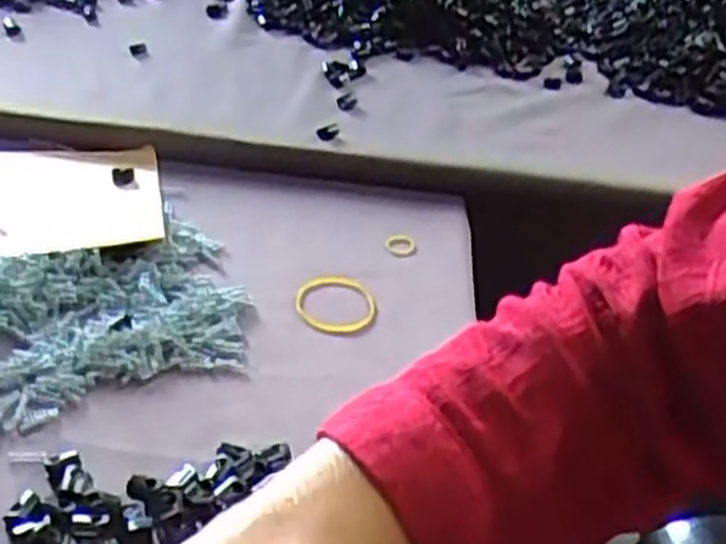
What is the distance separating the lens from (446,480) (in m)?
0.28

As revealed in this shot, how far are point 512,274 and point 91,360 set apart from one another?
0.36 metres

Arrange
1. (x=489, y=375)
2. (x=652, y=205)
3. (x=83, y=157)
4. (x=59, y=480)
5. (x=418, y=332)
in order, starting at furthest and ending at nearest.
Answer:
(x=652, y=205)
(x=83, y=157)
(x=418, y=332)
(x=59, y=480)
(x=489, y=375)

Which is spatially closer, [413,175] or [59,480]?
[59,480]

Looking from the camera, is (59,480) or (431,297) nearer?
(59,480)

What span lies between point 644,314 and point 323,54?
55.9cm

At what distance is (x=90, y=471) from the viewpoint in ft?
1.28

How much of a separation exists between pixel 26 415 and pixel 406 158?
1.094 feet

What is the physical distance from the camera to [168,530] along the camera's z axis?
0.36 m

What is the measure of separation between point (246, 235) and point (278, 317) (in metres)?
0.08

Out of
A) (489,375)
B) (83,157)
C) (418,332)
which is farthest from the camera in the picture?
(83,157)

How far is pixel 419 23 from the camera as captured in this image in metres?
0.84

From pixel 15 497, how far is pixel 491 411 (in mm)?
209

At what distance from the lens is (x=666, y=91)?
0.80 m

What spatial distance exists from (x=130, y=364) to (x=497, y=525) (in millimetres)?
222

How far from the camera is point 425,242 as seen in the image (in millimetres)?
584

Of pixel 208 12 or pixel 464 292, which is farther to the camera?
pixel 208 12

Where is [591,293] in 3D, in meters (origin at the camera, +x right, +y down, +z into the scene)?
(0.078, 0.008, 0.320)

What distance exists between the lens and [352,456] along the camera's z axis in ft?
0.92

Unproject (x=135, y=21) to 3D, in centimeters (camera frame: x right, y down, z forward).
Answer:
(-20.0, -22.0, 81.5)

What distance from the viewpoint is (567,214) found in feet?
2.28

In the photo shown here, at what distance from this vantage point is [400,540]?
0.885 ft

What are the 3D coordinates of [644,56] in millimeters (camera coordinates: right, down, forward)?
(253, -193, 845)
